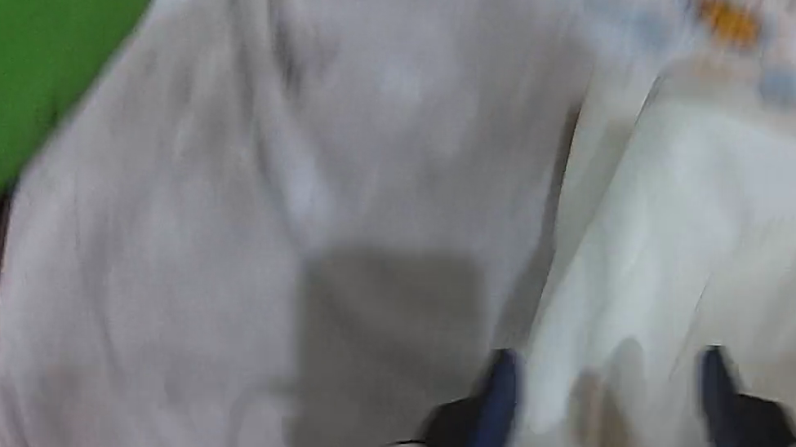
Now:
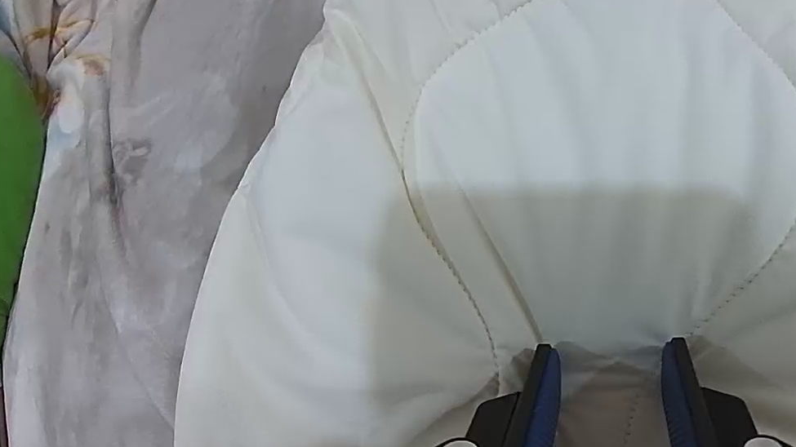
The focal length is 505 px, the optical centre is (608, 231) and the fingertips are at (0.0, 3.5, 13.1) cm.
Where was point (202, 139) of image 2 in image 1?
[416, 73]
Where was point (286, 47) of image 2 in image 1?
[513, 41]
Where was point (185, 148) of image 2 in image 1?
[394, 71]
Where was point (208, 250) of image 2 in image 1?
[427, 179]
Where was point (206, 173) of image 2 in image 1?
[426, 111]
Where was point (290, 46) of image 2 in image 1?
[516, 43]
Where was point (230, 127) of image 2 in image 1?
[453, 82]
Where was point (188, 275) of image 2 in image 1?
[396, 191]
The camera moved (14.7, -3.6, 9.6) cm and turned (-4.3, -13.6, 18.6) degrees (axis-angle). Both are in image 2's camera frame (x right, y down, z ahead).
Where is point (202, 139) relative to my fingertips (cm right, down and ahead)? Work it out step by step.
Same point in image 1: (416, 73)
Lens distortion: too large to triangulate
Depth ≈ 20.9 cm
Right of the camera ≈ -22.5 cm
Down from the camera ≈ -5.1 cm
Offset = (right, down, depth) - fingertips = (-22.5, -5.1, 20.9) - (0.0, 3.5, 13.1) = (-22.5, -8.6, 7.8) cm
Would closing now pinch that exact spot? no
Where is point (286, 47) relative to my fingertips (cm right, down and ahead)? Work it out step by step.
Same point in image 1: (513, 41)
Lens distortion: too large to triangulate
Depth ≈ 22.6 cm
Right of the camera ≈ -17.9 cm
Down from the camera ≈ -10.3 cm
Offset = (right, down, depth) - fingertips = (-17.9, -10.3, 22.6) - (0.0, 3.5, 13.1) = (-17.9, -13.8, 9.5) cm
Would closing now pinch that exact spot? no
